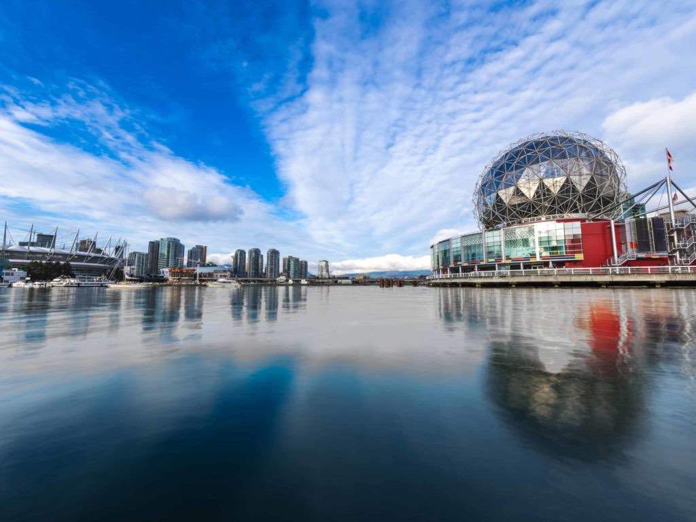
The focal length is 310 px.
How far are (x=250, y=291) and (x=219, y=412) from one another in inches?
2597

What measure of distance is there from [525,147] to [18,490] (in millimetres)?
88501

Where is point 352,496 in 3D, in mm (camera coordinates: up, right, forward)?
(-1969, 37, 2570)

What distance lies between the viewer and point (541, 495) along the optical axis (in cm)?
256

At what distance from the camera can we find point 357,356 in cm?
761

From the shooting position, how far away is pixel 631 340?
8820 mm

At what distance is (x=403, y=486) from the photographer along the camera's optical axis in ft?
8.84

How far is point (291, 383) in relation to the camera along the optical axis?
5.62 m

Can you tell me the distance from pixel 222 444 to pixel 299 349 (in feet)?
16.1

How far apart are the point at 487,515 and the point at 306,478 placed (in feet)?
5.00

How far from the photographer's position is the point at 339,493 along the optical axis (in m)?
2.61

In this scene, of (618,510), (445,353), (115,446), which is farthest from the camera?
(445,353)

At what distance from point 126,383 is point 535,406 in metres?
6.94

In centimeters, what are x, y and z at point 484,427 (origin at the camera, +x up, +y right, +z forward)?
(-206, 169, 381)

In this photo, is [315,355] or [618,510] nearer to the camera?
[618,510]

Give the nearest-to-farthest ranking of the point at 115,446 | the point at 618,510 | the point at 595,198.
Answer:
the point at 618,510
the point at 115,446
the point at 595,198

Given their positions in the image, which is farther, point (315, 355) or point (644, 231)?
point (644, 231)

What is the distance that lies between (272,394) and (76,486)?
2.65m

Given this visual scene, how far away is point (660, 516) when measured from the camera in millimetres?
2328

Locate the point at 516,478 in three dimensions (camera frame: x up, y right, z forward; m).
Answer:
(-1.96, 1.52, 2.76)

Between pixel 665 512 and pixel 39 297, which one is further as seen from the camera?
pixel 39 297

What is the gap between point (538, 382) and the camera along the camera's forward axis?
5453mm

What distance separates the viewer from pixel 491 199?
78062 millimetres
